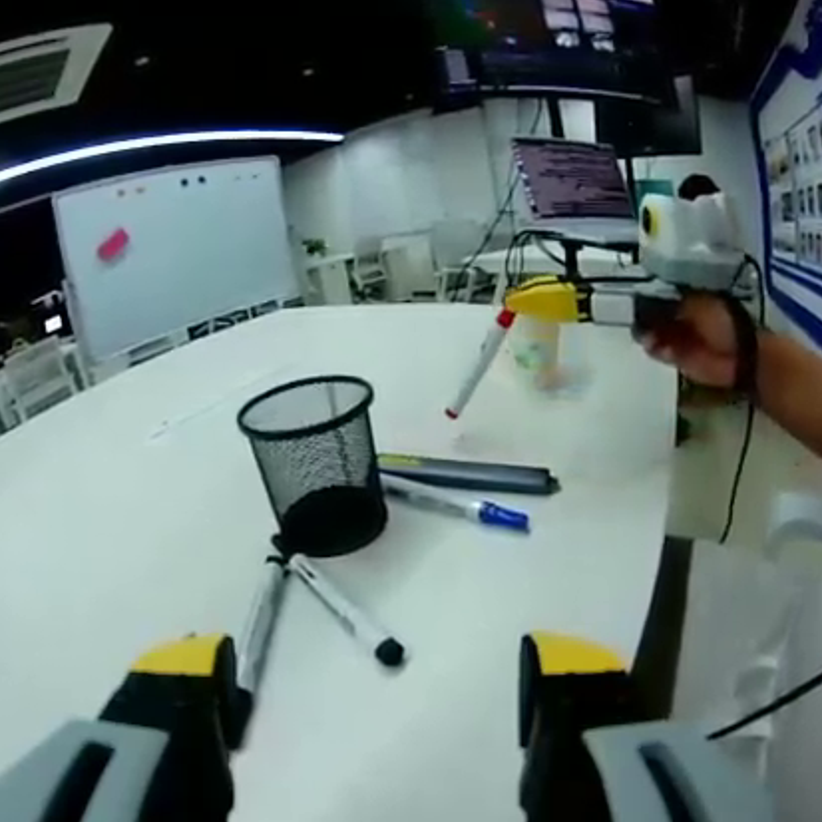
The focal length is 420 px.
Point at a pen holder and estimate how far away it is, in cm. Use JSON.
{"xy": [307, 428], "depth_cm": 22.6}
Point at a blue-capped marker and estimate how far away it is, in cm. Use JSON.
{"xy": [416, 494], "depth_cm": 30.7}
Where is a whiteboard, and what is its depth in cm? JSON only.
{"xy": [178, 245], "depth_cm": 120.9}
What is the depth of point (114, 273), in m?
1.07
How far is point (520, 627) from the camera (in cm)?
19.7
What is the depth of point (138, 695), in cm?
6.6
